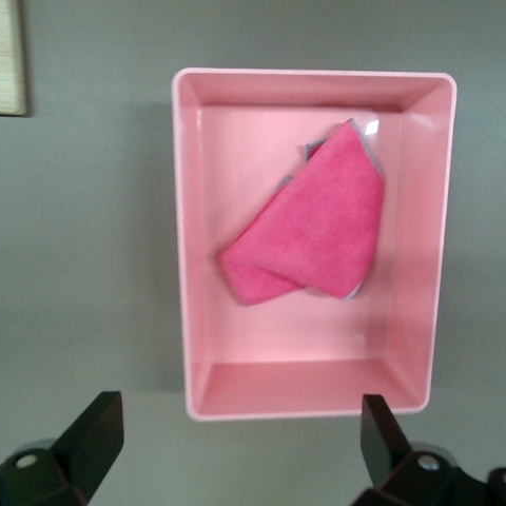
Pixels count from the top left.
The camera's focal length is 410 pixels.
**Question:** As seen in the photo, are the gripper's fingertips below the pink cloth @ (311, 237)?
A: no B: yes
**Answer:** B

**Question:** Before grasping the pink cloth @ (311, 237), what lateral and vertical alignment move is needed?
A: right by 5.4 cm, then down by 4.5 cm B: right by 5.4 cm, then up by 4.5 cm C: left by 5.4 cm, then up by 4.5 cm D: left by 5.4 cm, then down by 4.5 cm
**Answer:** B

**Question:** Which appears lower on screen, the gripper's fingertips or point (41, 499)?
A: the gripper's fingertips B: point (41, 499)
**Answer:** B

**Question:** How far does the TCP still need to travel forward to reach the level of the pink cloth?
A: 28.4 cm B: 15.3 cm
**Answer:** A

